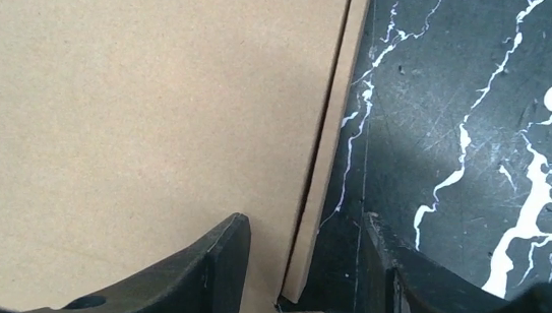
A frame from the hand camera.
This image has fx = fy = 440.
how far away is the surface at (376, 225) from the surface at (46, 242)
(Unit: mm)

Approx. 119 millimeters

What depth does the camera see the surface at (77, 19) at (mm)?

Approx. 172 millimeters

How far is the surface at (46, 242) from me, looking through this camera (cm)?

Approx. 16.7 centimeters

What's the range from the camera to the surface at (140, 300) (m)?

Approx. 0.076 meters

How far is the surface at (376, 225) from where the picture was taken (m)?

Approx. 0.127 meters

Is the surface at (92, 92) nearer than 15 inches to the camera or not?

Yes

